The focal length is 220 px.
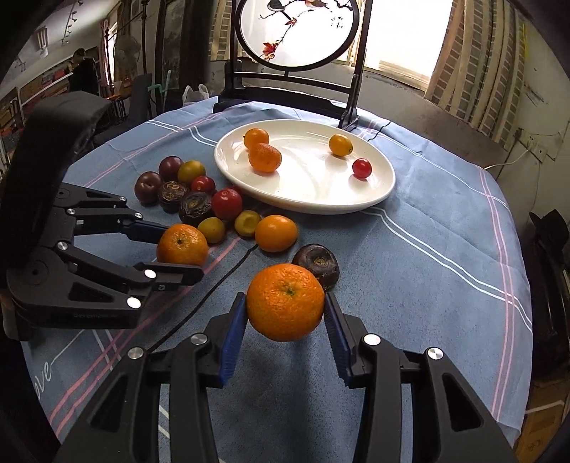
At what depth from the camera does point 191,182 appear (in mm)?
252

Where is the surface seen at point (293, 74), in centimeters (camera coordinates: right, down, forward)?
(4.2, -98.0, 100.1)

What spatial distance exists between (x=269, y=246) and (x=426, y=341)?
17.1cm

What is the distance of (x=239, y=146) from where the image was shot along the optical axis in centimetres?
31.6

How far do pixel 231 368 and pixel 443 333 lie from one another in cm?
19.7

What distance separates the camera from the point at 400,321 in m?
0.169

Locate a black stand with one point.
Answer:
(295, 32)

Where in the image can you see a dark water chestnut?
(316, 265)

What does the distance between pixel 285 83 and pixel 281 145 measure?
1.073 metres

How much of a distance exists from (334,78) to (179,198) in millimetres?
1131

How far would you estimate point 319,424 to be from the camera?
11.3 centimetres

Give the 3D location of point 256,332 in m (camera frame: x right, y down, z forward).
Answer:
(-0.023, 0.068, 0.157)

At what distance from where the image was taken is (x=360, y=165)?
28.8 cm

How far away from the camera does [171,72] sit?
1.159 metres

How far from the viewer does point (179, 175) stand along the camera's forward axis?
25.2 cm

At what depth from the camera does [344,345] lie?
75 millimetres

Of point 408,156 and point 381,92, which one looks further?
point 381,92

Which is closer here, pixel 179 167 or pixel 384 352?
pixel 384 352

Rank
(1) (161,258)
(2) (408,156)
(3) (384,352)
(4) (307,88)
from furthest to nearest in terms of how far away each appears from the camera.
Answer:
(4) (307,88)
(2) (408,156)
(1) (161,258)
(3) (384,352)
